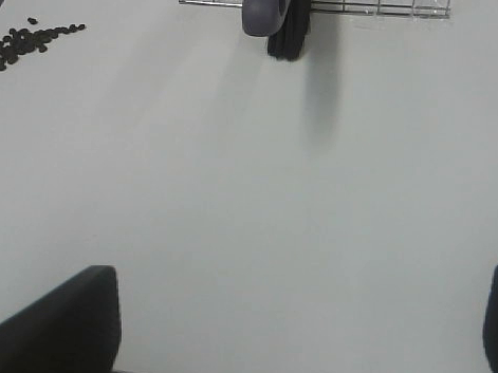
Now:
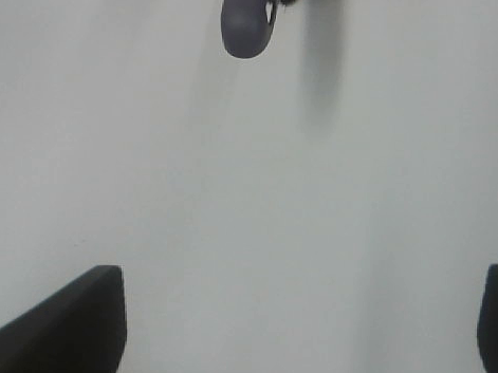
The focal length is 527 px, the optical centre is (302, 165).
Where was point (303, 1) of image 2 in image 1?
[305, 59]
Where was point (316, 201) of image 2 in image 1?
[317, 203]
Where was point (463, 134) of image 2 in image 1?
[449, 152]
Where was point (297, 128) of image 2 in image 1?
[300, 147]
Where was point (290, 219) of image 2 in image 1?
[292, 217]
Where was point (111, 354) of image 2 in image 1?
on the gripper
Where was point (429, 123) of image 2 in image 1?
[418, 143]
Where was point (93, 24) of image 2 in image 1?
[125, 74]
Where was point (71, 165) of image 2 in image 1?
[92, 175]
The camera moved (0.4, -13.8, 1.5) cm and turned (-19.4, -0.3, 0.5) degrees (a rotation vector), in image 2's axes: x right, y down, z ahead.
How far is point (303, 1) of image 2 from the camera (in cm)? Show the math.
Same point in image 1: (305, 59)
Lens distortion: small
With the camera's turn undone = (305, 59) rotated by (19.4, 0.3, -0.5) degrees = (306, -149)
Shift in y = -149 − 1 = -150 px
Pixels from centre = -149 − 165 = -314 px
Depth = (focal length × move down − pixels from centre × move ahead) ÷ shift = (527 × (-13.8) − (-314) × 1.5) ÷ (-150) = (-7272.6 − (-471)) ÷ (-150) = -6801.6 ÷ (-150) = 45.3 cm
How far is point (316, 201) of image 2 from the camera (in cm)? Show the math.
Same point in image 1: (317, 203)
Lens distortion: small
With the camera's turn undone = (317, 203) rotated by (19.4, 0.3, -0.5) degrees = (320, 21)
Shift in y = 21 − 201 = -180 px
Pixels from centre = 21 − 165 = -144 px
Depth = (focal length × move down − pixels from centre × move ahead) ÷ shift = (527 × (-13.8) − (-144) × 1.5) ÷ (-180) = (-7272.6 − (-216)) ÷ (-180) = -7056.6 ÷ (-180) = 39.2 cm
